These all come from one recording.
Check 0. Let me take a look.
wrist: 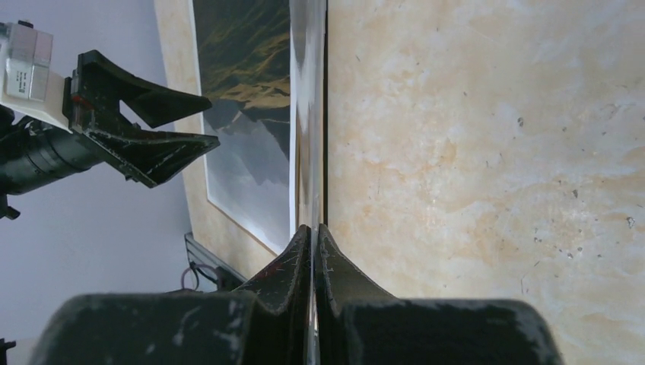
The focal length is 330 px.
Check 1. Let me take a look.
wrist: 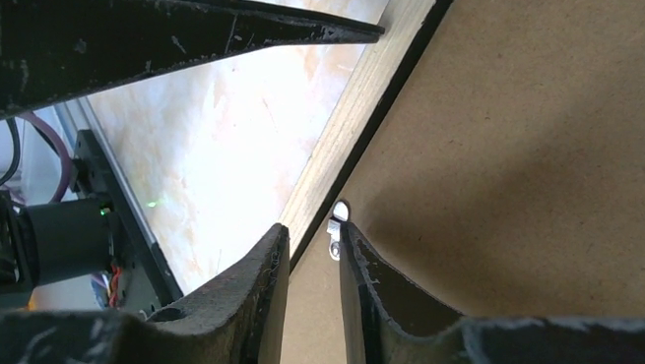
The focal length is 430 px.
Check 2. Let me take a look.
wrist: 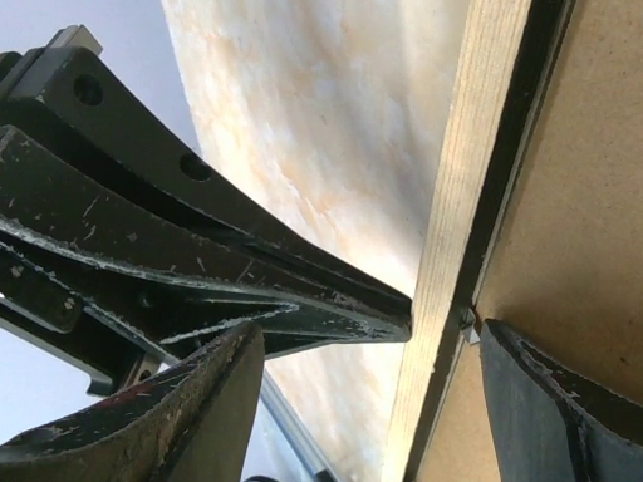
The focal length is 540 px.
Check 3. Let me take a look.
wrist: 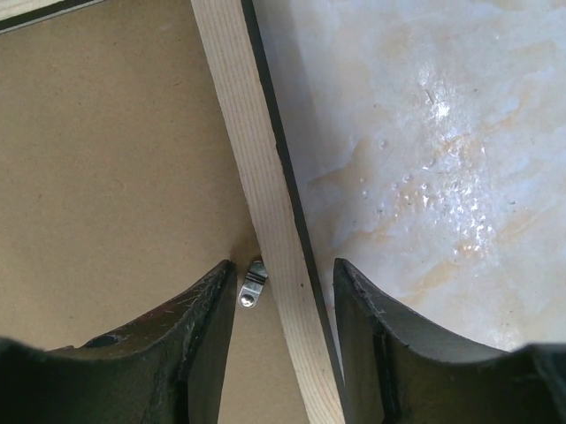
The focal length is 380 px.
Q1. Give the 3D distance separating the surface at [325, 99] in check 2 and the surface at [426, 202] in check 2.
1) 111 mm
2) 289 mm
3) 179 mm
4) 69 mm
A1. 4

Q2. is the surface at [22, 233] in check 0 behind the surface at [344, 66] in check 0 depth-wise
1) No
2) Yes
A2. 2

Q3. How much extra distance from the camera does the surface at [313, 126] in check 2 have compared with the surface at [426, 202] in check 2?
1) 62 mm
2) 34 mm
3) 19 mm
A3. 1

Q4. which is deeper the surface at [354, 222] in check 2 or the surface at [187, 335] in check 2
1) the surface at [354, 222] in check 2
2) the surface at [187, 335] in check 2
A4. 1

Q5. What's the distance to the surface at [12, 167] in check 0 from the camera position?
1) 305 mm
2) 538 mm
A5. 1

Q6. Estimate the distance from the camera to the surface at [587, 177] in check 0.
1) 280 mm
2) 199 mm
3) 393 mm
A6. 2

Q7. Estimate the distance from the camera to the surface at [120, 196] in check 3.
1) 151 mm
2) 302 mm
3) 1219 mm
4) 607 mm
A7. 1

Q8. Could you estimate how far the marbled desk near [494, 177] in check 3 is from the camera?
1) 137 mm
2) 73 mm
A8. 1

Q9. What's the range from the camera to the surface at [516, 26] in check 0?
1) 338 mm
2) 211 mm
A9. 2

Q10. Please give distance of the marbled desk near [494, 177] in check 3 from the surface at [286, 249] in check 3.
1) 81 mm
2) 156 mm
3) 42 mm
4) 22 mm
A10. 1

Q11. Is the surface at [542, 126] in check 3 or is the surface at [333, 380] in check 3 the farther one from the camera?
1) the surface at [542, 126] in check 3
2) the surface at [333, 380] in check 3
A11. 2

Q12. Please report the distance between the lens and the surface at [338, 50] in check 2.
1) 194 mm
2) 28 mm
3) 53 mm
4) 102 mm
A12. 1

